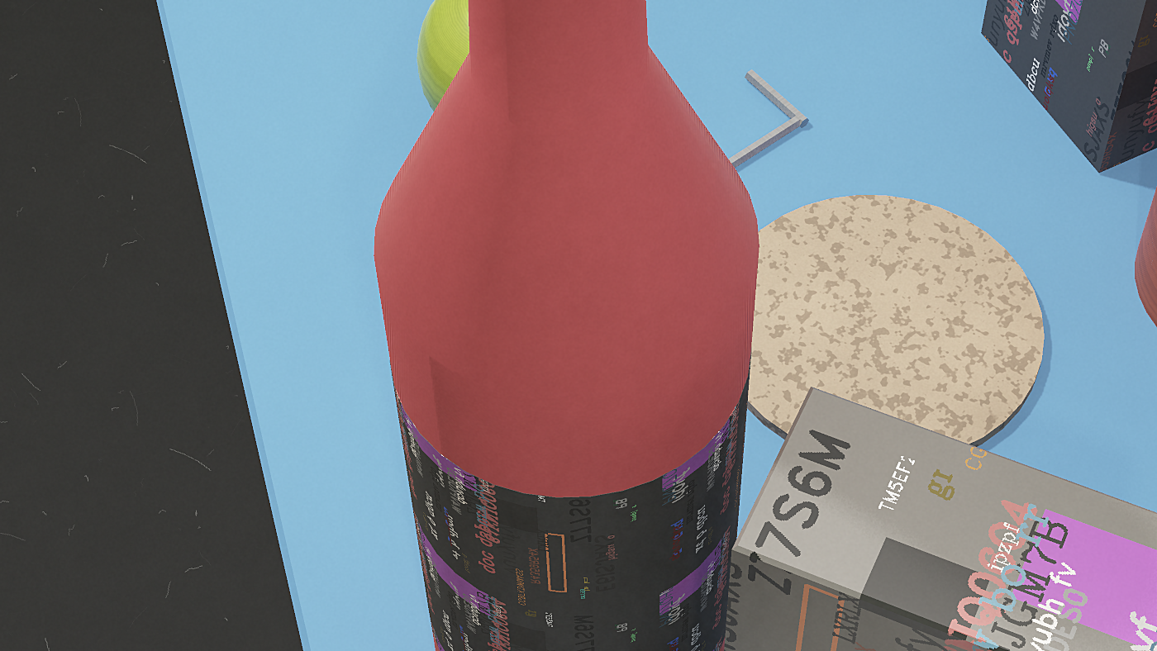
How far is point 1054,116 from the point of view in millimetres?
691

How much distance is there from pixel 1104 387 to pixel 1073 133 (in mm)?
92

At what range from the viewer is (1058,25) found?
2.189 ft

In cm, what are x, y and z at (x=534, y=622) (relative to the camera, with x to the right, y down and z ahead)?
(-1.0, 6.6, 48.8)

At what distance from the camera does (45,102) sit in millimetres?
1753

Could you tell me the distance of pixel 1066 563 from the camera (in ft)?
1.288

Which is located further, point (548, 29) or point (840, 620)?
point (840, 620)

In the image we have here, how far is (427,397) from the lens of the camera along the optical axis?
435mm

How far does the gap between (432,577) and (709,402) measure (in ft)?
0.338

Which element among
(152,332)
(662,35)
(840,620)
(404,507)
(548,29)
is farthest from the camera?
(152,332)

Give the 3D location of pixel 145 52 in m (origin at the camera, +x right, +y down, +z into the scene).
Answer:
(-0.349, -0.221, 1.783)

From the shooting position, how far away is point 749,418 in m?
0.631

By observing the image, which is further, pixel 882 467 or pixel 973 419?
pixel 973 419

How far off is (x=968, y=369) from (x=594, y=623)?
19.1cm

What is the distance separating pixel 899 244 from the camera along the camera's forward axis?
0.661 meters

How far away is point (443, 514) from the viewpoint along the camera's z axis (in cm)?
47.1

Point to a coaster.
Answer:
(892, 317)

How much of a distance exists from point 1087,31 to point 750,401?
151 mm
